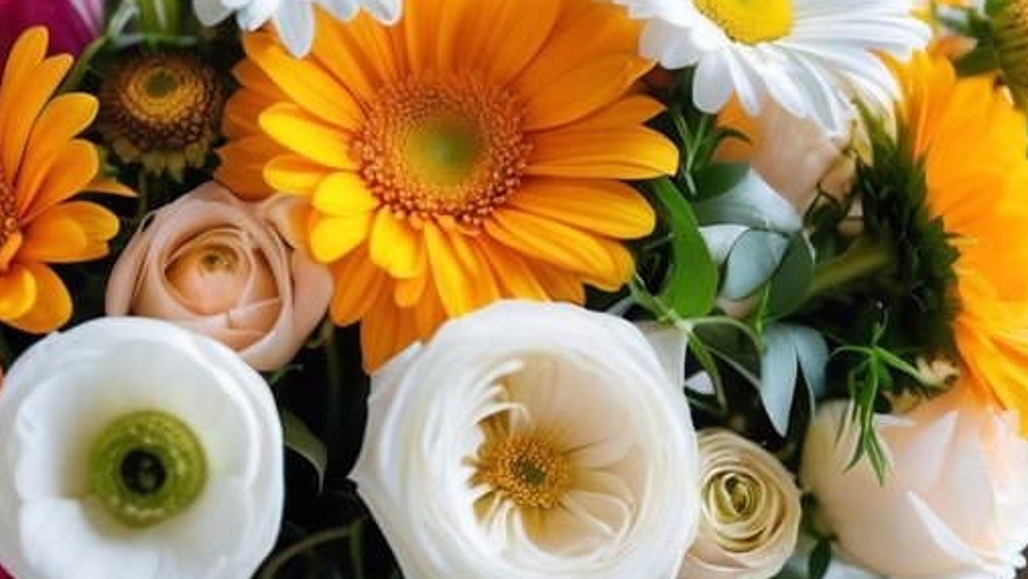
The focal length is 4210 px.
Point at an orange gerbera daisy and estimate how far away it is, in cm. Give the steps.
Position in the image: (458, 147)
Edge pixels: (230, 185), (655, 106)
Apparent size = √((655 - 230)² + (185 - 106)²) = 432 px
Actual size ≈ 8.5 cm
Depth = focal length × actual size / apparent size = 4210 × 8.5 / 432 = 82.8 cm
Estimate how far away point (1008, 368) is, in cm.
85.0
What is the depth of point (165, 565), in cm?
80.6
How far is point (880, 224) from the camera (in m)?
0.864
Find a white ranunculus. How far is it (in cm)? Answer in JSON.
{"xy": [535, 474], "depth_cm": 83.0}
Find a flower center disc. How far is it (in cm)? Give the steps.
Position in the image: (443, 147)
Edge pixels: (354, 147), (527, 149)
Apparent size = √((527 - 354)² + (149 - 147)²) = 173 px
Actual size ≈ 3.4 cm
Depth = focal length × actual size / apparent size = 4210 × 3.4 / 173 = 82.7 cm
